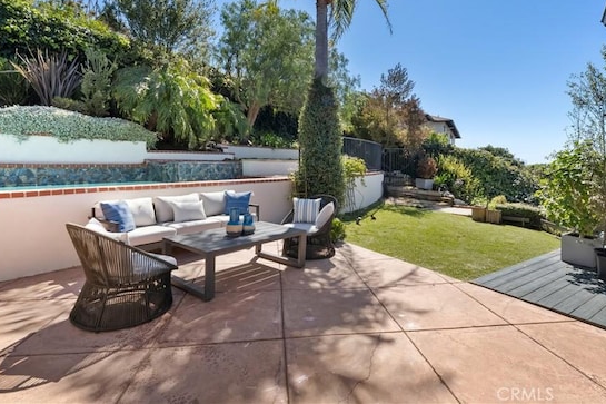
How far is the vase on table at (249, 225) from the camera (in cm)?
491.4
